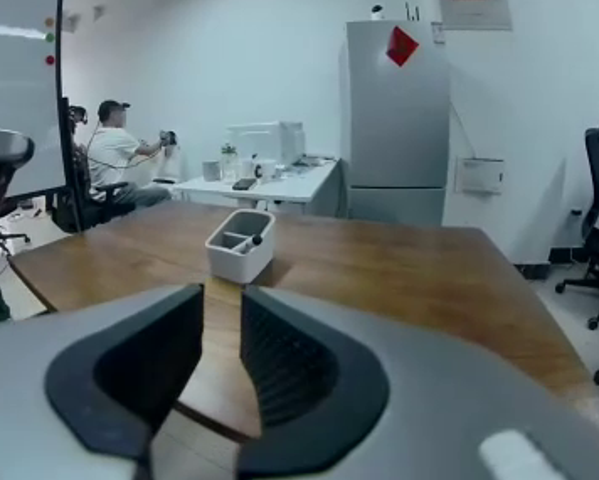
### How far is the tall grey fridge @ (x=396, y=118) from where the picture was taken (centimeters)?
118.2

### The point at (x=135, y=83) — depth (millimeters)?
2057

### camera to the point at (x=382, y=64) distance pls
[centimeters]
107.0

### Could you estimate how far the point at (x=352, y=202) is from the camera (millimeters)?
1386

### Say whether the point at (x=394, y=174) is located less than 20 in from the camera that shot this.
No

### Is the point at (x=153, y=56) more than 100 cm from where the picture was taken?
Yes

